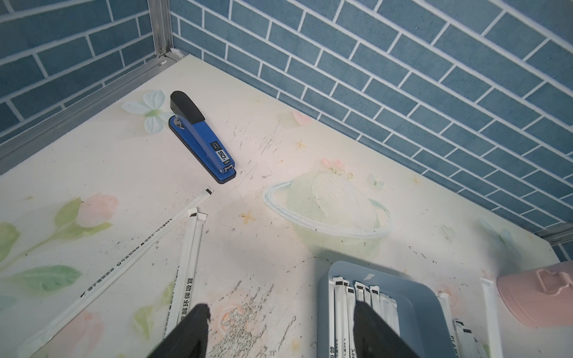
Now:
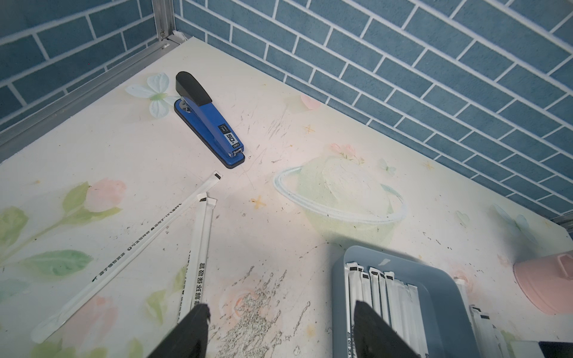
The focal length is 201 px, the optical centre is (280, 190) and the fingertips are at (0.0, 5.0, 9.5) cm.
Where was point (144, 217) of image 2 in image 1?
[135, 232]
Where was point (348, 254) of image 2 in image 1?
[333, 269]
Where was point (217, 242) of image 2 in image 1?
[206, 256]
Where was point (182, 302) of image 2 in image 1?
[169, 317]
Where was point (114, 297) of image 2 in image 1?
[101, 313]
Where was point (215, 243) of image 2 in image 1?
[204, 258]
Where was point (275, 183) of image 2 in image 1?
[265, 198]
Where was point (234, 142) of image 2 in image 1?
[225, 158]
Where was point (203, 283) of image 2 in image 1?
[191, 298]
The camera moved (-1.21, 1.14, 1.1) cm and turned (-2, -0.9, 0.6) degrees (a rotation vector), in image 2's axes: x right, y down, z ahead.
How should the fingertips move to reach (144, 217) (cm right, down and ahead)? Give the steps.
Same point in image 1: (135, 232)
Lens distortion: small
Corrected for the turn = (135, 232) rotated by (2, 0.9, -0.6) degrees = (141, 226)
Shift in y = 226 - 217 = 9 px, too small to triangulate
Estimated depth ≈ 24.6 cm
Right of the camera ≈ -16.6 cm
Down from the camera ≈ 3.0 cm
Offset = (right, down, depth) - fingertips = (-16.6, 3.0, 24.6) - (0.0, 5.0, 9.5) = (-16.6, -2.0, 15.1) cm
Between the fingers? no
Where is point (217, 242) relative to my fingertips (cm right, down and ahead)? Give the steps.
Same point in image 1: (206, 256)
Lens distortion: small
Corrected for the turn = (206, 256) rotated by (2, 0.9, -0.6) degrees = (211, 249)
Shift in y = 249 - 242 = 7 px, too small to triangulate
Estimated depth ≈ 25.8 cm
Right of the camera ≈ -8.0 cm
Down from the camera ≈ 6.1 cm
Offset = (right, down, depth) - fingertips = (-8.0, 6.1, 25.8) - (0.0, 5.0, 9.5) = (-8.0, 1.1, 16.3) cm
Between the fingers? no
